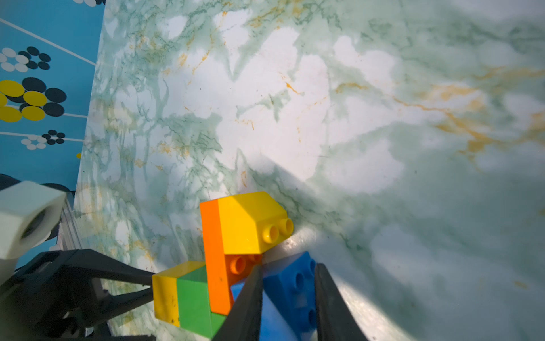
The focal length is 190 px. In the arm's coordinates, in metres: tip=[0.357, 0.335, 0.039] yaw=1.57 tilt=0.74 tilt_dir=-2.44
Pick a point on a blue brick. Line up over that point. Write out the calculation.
Blue brick: at (291, 283)
Going straight down, the gripper lands at: (284, 275)
Error right in the picture ≈ 0.005 m
Error up in the picture ≈ -0.001 m
Picture right, in the arm's axes = (cos(yaw), sin(yaw)) = (cos(1.57), sin(1.57)) = (0.001, 1.000)
Picture up, in the arm's axes = (-sin(yaw), cos(yaw)) = (-1.000, 0.001)
Move = error right × picture right + error up × picture up = 0.005 × (0.001, 1.000) + (-0.001) × (-1.000, 0.001) = (0.001, 0.005) m
Goal = tip + move = (0.357, 0.335) + (0.001, 0.005) = (0.358, 0.340) m
Length of the move = √(0.001² + 0.005²) = 0.005 m
Lined up before moving (within 0.02 m)? 0.005 < 0.02, so yes
